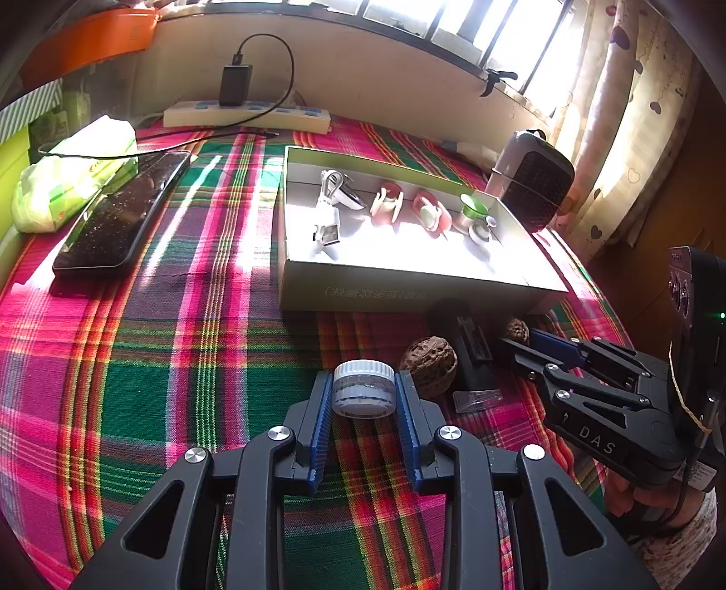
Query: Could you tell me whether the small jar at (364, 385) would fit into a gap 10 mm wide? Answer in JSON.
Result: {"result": false}
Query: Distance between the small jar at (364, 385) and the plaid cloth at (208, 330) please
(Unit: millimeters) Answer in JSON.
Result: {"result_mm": 83}
